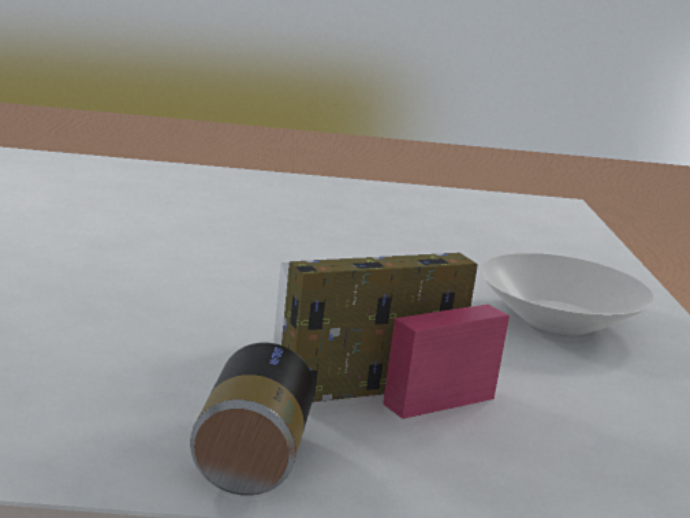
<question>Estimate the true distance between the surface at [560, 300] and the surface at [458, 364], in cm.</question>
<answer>32</answer>
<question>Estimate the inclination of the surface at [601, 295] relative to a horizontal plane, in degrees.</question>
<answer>39</answer>
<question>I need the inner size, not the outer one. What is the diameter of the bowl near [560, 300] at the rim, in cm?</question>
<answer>18</answer>
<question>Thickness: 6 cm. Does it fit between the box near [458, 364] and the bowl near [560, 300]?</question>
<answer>Yes.</answer>
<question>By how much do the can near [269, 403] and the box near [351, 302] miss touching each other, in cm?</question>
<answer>4</answer>
